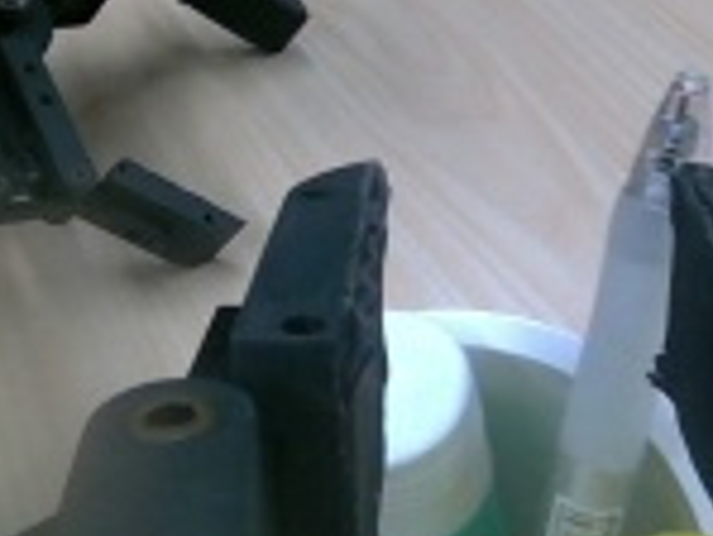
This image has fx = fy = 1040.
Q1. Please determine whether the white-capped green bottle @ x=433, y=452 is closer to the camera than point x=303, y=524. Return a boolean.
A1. false

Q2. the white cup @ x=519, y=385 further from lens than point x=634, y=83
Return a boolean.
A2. false

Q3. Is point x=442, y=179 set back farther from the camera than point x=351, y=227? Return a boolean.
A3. true

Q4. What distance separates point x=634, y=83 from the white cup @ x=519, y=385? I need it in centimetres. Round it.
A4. Estimated: 19 centimeters.

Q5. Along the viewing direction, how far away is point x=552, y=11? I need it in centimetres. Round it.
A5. Estimated at 35 centimeters.

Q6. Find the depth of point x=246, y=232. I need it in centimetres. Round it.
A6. I'd estimate 32 centimeters.

